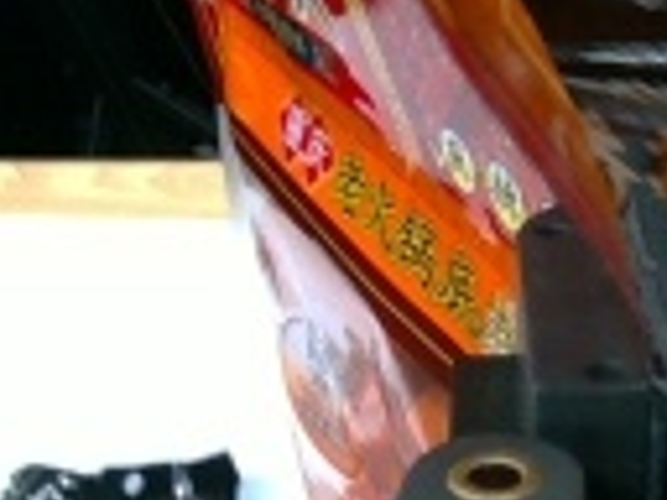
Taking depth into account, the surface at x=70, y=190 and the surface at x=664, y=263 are 0.65 metres apart.
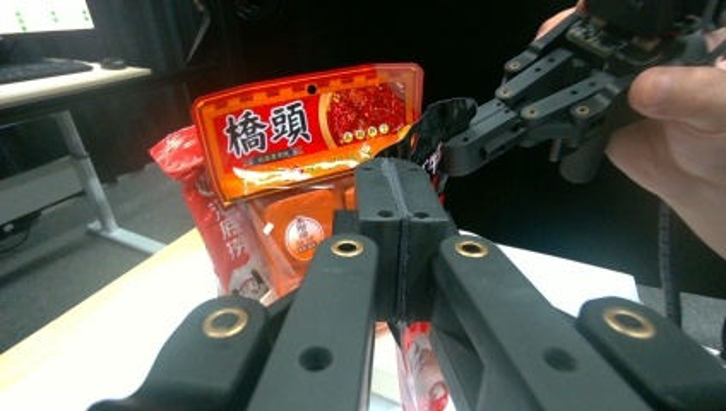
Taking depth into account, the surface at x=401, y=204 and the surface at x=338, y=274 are 0.03 metres apart.
